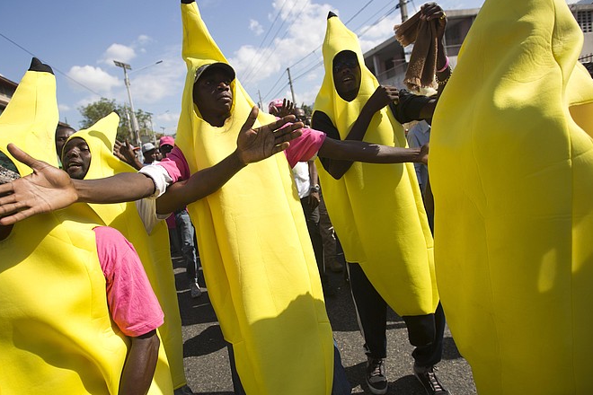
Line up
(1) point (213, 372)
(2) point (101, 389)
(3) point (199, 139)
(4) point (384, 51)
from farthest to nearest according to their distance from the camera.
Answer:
(4) point (384, 51) > (1) point (213, 372) > (3) point (199, 139) > (2) point (101, 389)

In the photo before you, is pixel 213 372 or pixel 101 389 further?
pixel 213 372

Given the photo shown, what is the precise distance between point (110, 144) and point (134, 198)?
40.7 inches

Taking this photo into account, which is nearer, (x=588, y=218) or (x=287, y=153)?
(x=588, y=218)

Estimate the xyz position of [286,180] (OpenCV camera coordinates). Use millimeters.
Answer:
(-54, -82, 1708)

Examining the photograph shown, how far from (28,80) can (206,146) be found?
0.81m

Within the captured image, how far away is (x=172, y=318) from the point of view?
2089 mm

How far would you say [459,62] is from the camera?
3.82ft

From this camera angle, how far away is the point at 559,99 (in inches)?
35.8

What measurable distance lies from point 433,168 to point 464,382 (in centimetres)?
200

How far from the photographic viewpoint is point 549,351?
99 cm

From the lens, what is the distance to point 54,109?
1.45 m

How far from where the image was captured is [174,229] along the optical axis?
622cm

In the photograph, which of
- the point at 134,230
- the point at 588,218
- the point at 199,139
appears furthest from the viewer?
the point at 134,230

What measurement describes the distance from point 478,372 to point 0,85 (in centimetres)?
2845

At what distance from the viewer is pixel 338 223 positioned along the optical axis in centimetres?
250

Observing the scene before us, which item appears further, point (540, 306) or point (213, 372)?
point (213, 372)

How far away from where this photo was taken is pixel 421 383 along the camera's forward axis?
2.41 meters

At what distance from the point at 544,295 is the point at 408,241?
4.06ft

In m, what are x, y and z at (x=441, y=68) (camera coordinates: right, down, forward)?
(0.98, -0.88, 2.45)

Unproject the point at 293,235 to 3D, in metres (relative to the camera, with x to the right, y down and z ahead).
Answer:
(-0.02, 0.18, 1.59)

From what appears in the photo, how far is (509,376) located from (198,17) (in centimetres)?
199

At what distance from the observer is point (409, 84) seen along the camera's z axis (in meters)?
2.44
